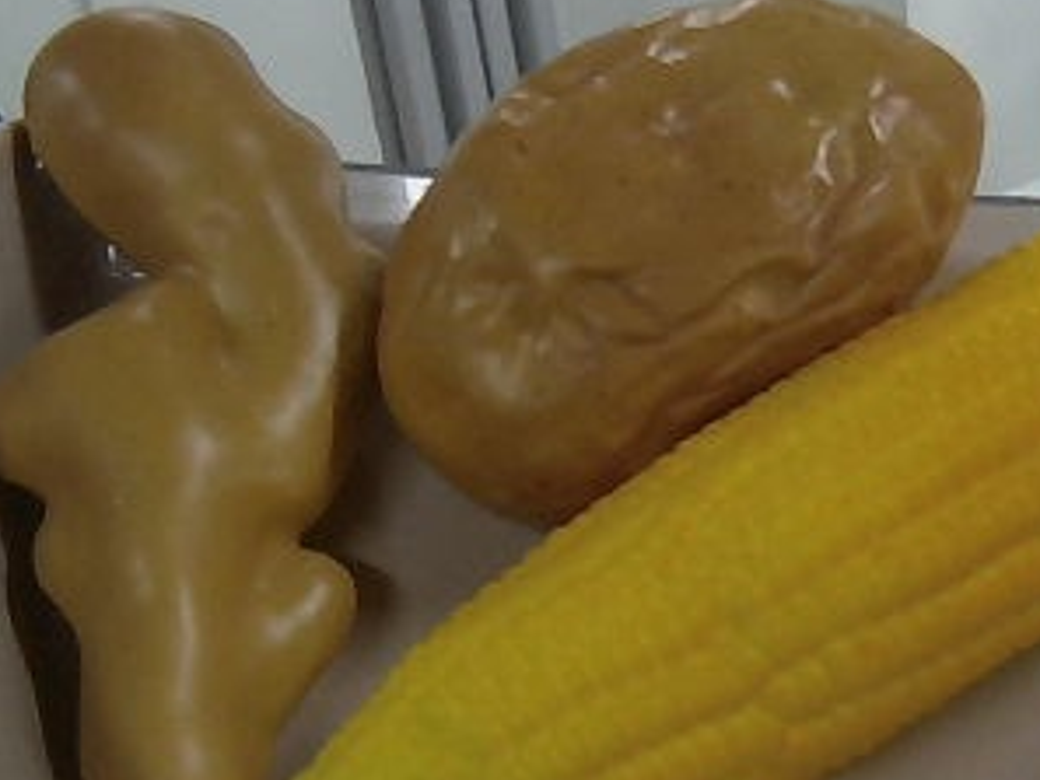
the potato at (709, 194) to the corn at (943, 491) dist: 42 mm.
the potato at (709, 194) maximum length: 78 mm.
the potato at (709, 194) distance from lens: 182 mm.
